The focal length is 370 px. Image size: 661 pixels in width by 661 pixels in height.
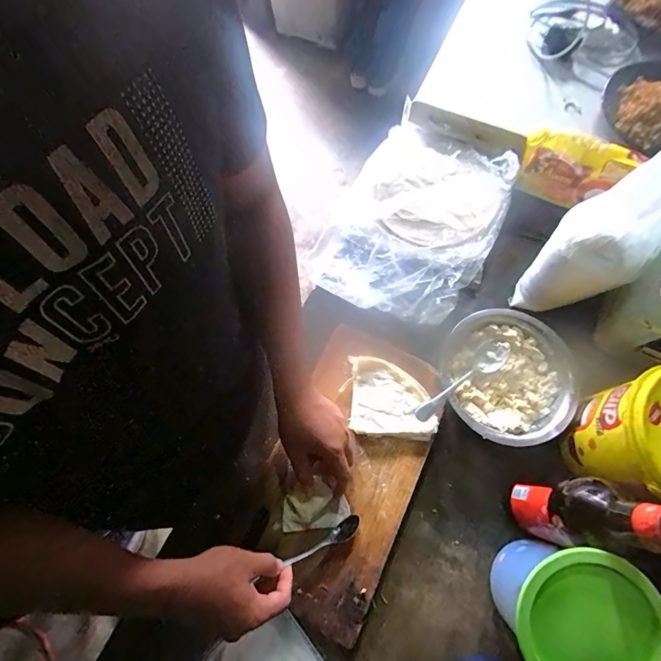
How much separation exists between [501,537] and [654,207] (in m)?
0.44

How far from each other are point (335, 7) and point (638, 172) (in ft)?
6.41

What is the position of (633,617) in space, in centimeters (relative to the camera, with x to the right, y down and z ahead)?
(26.4, 25.0, 32.2)

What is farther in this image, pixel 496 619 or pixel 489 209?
pixel 489 209

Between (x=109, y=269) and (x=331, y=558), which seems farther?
(x=331, y=558)

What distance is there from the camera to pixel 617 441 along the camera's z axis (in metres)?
0.42

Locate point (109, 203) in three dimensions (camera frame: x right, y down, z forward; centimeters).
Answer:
(-10.9, -6.3, 18.5)

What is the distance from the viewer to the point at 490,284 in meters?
0.61

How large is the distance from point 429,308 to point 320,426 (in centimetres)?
26.5

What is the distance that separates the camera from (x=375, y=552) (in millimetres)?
461

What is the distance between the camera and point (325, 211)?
70.45 inches

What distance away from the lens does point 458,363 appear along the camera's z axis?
1.754 feet

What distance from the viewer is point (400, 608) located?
46.1 cm

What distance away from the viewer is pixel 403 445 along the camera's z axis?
50.3 centimetres

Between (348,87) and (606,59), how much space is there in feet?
4.83

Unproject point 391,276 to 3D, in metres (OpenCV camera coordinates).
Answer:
(0.100, -0.088, 0.607)

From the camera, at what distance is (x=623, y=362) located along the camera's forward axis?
555mm

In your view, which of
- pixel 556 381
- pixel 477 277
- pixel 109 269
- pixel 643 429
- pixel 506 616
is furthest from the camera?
pixel 477 277

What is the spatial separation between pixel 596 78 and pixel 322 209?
1267mm

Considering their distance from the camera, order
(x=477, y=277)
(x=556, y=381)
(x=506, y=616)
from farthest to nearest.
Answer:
(x=477, y=277) → (x=556, y=381) → (x=506, y=616)

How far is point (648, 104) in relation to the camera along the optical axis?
58.9 centimetres

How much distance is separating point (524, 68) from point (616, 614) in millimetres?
874

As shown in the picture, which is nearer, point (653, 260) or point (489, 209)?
point (653, 260)
